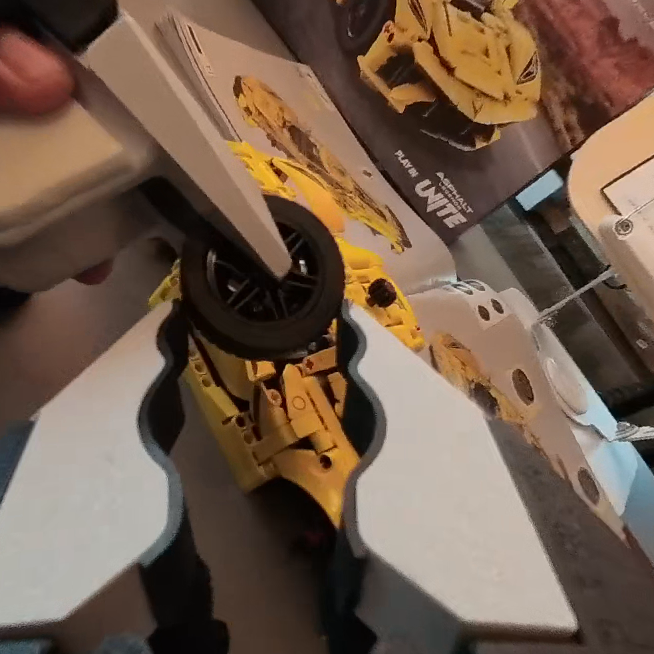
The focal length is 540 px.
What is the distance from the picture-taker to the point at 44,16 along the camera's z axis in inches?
4.21

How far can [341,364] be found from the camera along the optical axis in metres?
0.128

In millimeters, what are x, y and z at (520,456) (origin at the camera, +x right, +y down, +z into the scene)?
(30, 21, 89)

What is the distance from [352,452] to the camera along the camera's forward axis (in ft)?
0.718

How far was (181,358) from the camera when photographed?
12.6cm

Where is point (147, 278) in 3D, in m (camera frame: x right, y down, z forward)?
(-0.090, -0.023, 0.258)

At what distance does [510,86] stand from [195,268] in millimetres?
448

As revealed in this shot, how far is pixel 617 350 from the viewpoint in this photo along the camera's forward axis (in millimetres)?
3652

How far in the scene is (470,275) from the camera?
0.569 metres

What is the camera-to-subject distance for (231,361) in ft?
0.744

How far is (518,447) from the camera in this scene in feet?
0.297

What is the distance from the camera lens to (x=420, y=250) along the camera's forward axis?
466 mm

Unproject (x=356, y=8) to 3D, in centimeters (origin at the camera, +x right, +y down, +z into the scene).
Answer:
(2.2, -29.0, 52.3)
